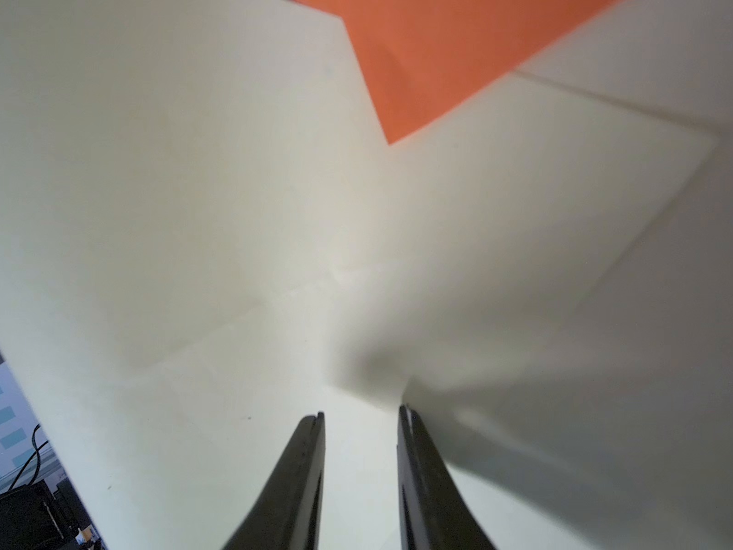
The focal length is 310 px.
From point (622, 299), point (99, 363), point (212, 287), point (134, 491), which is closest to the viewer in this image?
point (622, 299)

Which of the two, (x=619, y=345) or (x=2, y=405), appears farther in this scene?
(x=2, y=405)

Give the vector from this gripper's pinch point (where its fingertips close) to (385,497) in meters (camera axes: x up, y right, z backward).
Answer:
(-0.031, 0.010, -0.023)

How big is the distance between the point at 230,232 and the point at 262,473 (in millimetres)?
117

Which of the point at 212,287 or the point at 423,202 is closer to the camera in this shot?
the point at 423,202

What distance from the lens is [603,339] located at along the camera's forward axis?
0.06 m

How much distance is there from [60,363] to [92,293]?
0.05 metres

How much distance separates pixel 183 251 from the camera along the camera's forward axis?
0.418 feet

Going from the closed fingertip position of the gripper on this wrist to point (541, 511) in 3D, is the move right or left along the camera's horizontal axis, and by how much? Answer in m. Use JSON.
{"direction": "right", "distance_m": 0.049}

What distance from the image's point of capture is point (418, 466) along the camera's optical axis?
0.08 meters

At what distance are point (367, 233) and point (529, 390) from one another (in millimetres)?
53

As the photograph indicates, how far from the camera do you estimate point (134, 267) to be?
13.4 cm

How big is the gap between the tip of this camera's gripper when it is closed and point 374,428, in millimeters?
14

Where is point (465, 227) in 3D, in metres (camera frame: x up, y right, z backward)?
(0.010, 0.022, -0.070)

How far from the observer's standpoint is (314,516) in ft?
0.30

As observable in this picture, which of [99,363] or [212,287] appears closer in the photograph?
[212,287]

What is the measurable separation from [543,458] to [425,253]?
0.06 meters

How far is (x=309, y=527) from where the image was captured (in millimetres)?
82

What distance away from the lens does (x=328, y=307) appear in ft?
0.33

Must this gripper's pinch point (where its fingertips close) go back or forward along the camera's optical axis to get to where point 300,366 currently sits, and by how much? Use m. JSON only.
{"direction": "forward", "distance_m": 0.023}

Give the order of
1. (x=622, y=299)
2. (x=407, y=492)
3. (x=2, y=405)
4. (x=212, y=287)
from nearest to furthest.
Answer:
(x=622, y=299) < (x=407, y=492) < (x=212, y=287) < (x=2, y=405)

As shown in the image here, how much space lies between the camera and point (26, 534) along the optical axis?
318 millimetres

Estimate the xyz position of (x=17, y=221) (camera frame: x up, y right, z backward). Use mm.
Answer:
(24, -166, -139)

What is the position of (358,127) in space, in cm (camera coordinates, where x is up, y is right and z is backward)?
(3.4, -0.2, -7.5)

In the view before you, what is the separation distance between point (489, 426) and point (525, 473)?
1.4cm

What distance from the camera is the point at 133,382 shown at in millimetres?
155

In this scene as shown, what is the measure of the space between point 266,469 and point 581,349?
15.1cm
